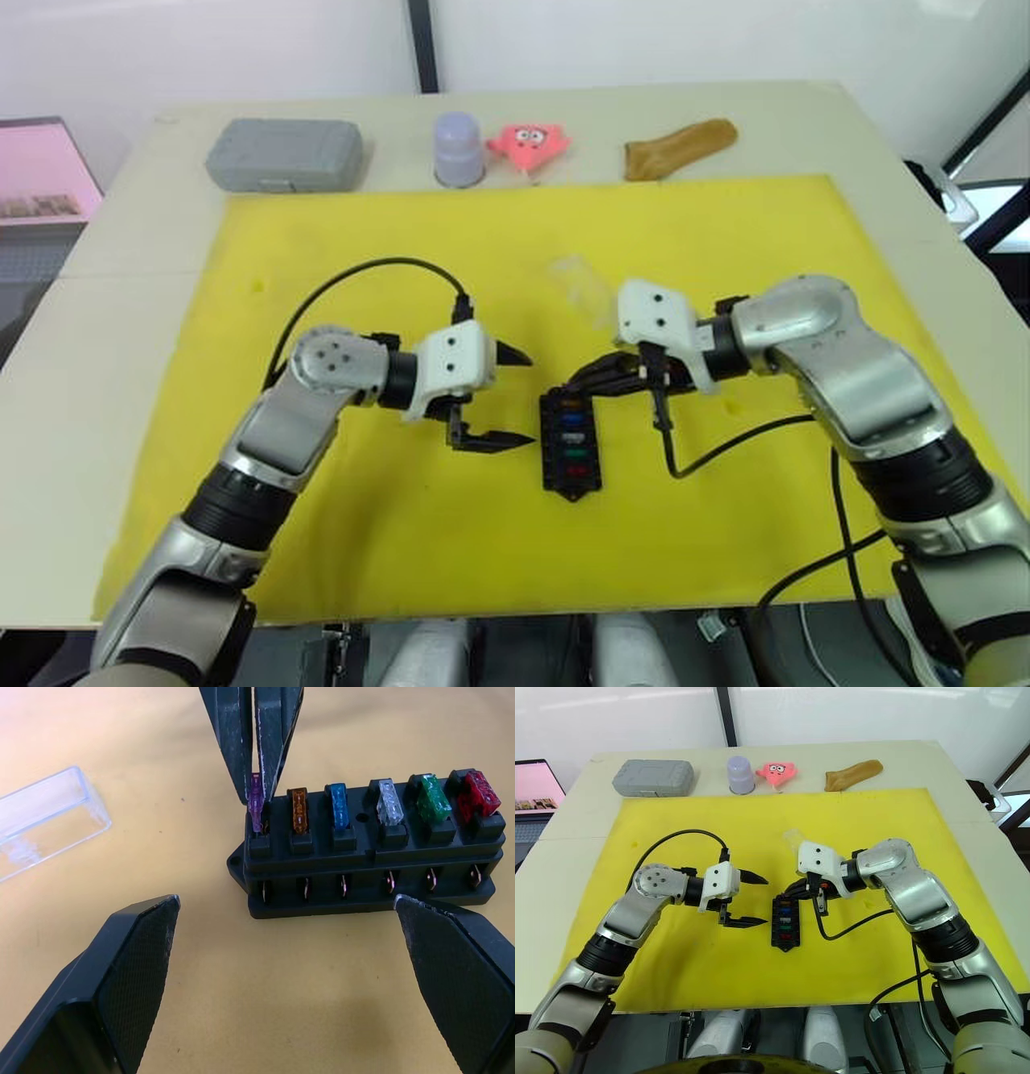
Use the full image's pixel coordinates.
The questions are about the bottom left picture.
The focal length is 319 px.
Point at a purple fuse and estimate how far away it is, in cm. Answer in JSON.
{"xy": [257, 800], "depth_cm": 10.7}
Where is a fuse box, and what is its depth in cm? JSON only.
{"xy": [373, 861], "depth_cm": 11.2}
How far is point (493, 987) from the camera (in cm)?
6.0
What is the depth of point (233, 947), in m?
0.12
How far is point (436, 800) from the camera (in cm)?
10.7
